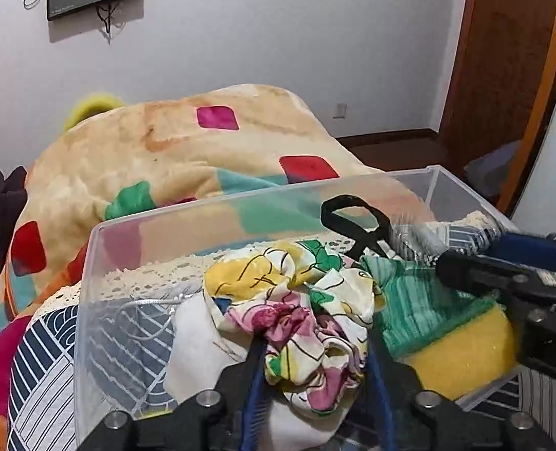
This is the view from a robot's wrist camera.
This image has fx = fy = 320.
Q1. What's the z-distance of the floral scrunchie at (298,308) from the camera in cm?
A1. 10.9

Q2. Checking: how far is pixel (480,356) from my camera right now in cm?
A2. 9.0

Q3. How much more distant than the white cloth at (205,344) is the colourful blanket at (195,149) in cm?
A3. 43.0

Q4. What distance separates the yellow sponge at (464,350) from the camera in cm?
A4. 9.5

Q5. Pixel (195,89) further away than pixel (223,96)?
A5. yes

Q6. which one is more distant pixel (228,382) or pixel (151,406)
A6. pixel (151,406)

Q7. Which would the camera see as farther away: pixel (144,180) or pixel (335,41)?
A7. pixel (335,41)

